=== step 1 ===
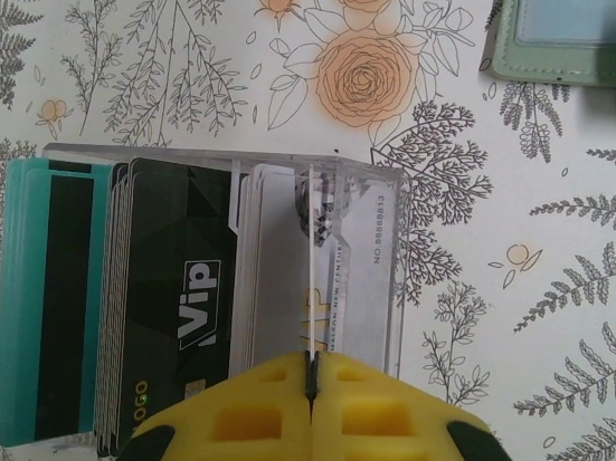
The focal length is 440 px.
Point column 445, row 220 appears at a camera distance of 0.168 m.
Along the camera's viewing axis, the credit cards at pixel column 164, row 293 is 0.139 m out.
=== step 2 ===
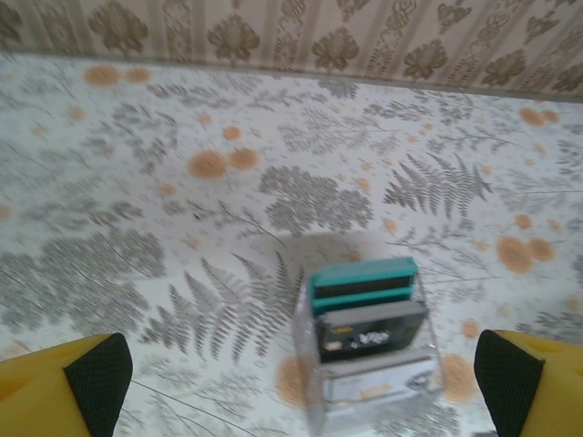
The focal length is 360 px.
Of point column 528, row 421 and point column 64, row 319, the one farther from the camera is point column 64, row 319.
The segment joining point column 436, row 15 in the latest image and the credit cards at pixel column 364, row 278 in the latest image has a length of 0.390 m.
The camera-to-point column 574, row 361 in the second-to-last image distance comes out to 0.156 m.
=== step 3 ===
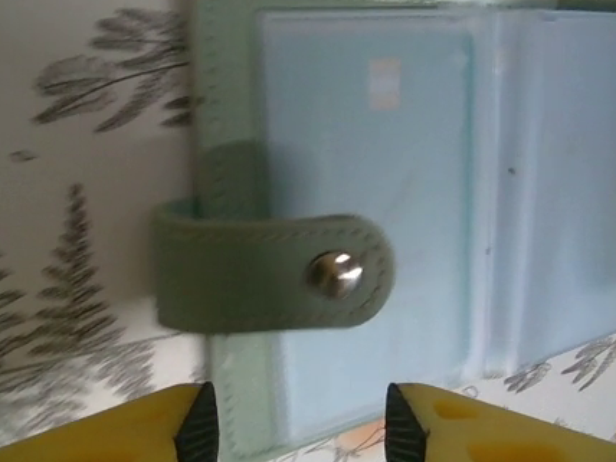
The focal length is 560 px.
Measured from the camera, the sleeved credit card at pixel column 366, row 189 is 0.125 m away.
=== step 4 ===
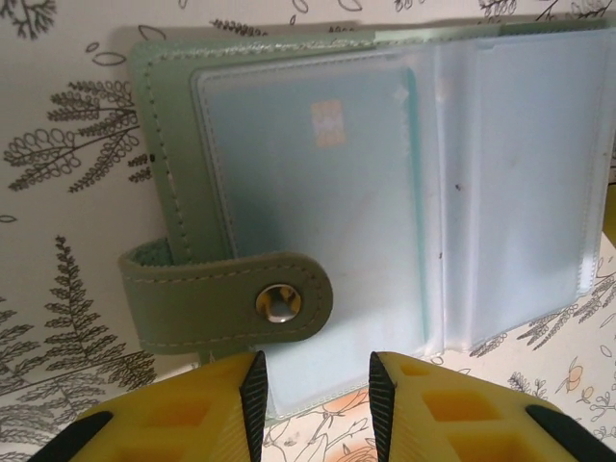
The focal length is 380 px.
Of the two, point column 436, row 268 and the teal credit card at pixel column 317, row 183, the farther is point column 436, row 268.
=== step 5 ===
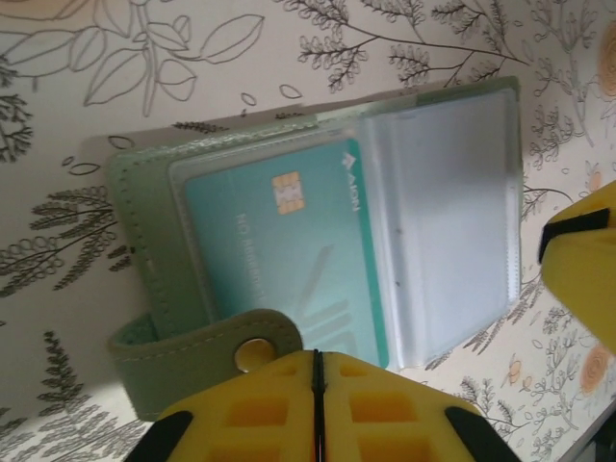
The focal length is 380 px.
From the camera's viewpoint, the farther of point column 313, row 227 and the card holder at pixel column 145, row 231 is point column 313, row 227.
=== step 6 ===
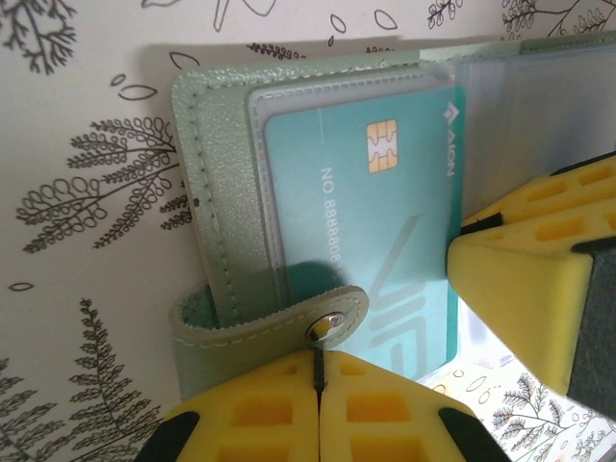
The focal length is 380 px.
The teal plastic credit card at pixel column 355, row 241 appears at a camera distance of 0.091 m.
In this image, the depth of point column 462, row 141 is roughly 0.098 m.
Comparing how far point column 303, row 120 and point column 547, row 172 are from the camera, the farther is point column 547, row 172.
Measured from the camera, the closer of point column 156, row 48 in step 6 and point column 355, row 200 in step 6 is point column 156, row 48 in step 6.
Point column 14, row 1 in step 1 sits 0.230 m from the camera.
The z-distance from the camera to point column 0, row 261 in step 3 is 0.097 m.
